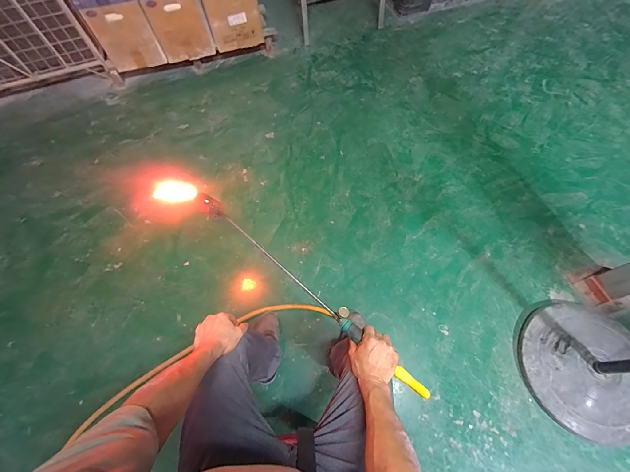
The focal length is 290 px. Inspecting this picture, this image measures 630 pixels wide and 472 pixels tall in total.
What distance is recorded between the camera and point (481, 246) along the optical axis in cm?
125.9

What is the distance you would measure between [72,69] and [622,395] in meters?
2.91

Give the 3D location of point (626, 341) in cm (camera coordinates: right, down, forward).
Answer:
(108.6, 36.8, 102.6)

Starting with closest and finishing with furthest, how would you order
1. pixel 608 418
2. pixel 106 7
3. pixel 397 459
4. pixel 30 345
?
pixel 397 459
pixel 608 418
pixel 30 345
pixel 106 7

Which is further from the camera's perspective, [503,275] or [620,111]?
[620,111]

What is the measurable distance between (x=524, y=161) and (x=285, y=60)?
147.1 centimetres

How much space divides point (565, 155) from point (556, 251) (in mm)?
548

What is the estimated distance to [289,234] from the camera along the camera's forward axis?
51.79 inches

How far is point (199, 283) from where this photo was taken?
124.2cm

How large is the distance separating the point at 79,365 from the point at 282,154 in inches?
48.47

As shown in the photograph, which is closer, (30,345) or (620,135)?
(30,345)

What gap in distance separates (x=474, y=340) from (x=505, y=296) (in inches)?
9.10

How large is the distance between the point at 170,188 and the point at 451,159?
49.93 inches

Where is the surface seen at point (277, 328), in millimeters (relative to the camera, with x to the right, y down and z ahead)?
(-141, 343, 1090)

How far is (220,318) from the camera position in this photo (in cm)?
65.9

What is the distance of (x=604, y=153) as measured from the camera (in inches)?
56.64

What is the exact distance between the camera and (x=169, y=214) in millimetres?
1386

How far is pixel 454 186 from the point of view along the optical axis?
140.1cm

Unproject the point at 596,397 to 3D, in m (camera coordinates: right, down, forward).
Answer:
(0.921, 0.529, 0.964)

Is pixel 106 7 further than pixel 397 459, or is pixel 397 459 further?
pixel 106 7

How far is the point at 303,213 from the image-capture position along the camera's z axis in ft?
4.46

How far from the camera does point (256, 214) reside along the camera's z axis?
135.9cm

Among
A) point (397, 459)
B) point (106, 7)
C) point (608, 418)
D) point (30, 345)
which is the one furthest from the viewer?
point (106, 7)
